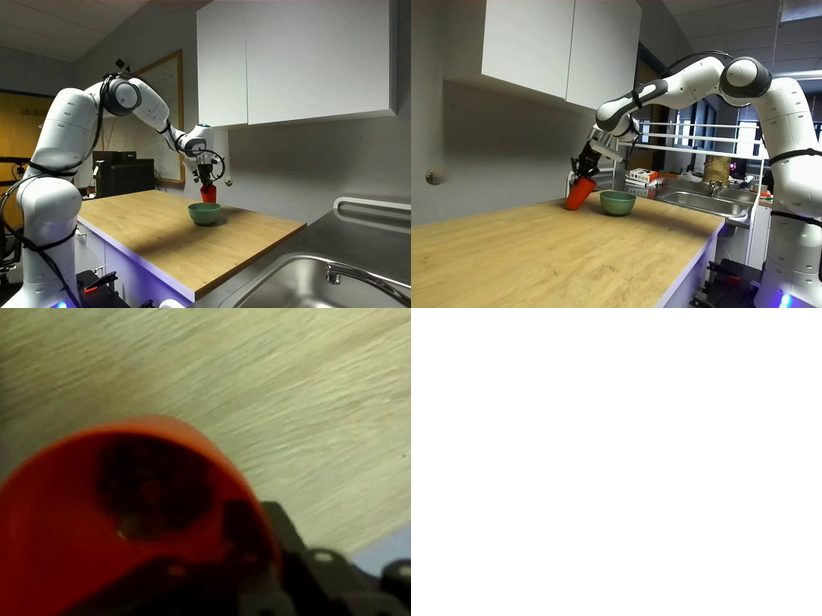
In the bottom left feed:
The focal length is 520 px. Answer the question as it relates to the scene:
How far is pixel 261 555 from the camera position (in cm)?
13.3

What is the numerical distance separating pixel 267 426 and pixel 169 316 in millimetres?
87

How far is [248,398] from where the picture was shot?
280mm

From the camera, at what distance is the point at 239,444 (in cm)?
29.1

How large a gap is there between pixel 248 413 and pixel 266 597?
7.34 inches

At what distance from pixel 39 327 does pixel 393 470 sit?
243 mm

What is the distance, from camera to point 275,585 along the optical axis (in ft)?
0.378

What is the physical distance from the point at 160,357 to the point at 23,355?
0.063 metres

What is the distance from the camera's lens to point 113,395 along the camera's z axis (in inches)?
9.62

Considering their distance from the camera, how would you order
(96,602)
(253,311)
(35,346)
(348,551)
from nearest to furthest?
(96,602) → (35,346) → (253,311) → (348,551)

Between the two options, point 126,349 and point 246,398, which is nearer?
point 126,349

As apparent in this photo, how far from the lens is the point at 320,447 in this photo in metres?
0.318

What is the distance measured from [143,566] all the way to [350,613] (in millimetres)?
47

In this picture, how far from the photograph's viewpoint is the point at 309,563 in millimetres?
129

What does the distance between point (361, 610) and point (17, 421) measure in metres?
0.176

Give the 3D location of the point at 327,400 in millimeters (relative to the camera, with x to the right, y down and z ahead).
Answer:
(67, -34, 304)

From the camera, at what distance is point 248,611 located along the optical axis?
0.099 m

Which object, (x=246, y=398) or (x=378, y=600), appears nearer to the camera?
(x=378, y=600)

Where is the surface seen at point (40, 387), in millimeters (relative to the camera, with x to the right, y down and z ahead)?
(-73, -33, 227)

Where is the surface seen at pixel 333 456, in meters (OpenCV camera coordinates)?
(0.076, -0.003, 0.325)

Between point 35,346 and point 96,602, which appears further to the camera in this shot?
point 35,346

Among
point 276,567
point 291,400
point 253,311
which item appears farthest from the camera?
point 291,400

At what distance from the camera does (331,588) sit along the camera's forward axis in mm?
117
